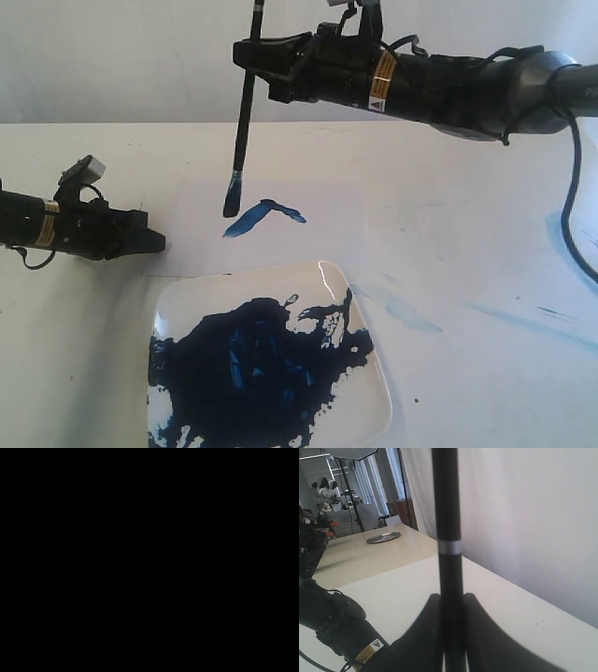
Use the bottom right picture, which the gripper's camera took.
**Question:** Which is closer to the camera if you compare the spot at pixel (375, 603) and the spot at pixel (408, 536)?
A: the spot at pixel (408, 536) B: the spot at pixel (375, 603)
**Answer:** B: the spot at pixel (375, 603)

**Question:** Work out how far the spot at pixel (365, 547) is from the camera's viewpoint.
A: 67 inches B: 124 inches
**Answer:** A: 67 inches

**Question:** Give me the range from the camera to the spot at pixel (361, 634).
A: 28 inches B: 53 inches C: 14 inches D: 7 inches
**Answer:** C: 14 inches

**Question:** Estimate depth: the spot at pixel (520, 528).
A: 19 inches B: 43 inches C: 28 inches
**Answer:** C: 28 inches

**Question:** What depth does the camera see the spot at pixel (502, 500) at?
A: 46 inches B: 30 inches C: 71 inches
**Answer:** B: 30 inches

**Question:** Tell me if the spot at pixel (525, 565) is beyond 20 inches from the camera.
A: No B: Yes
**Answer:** B: Yes

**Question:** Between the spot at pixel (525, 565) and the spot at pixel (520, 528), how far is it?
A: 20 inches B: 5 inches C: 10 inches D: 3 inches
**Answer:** B: 5 inches

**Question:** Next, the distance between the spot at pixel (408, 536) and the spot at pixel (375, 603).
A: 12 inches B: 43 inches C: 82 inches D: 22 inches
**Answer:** B: 43 inches

